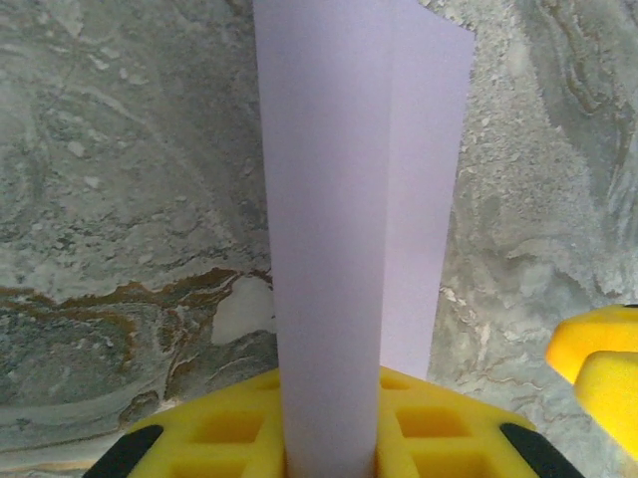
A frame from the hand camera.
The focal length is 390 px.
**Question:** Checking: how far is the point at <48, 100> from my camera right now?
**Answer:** Approximately 2.8 inches

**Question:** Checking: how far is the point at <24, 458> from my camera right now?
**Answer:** Approximately 3.2 inches

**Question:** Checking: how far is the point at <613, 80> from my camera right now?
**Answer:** Approximately 6.9 inches

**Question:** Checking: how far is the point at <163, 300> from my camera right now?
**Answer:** Approximately 3.6 inches

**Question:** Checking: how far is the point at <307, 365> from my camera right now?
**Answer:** Approximately 2.1 inches

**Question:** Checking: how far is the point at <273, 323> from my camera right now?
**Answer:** Approximately 4.2 inches

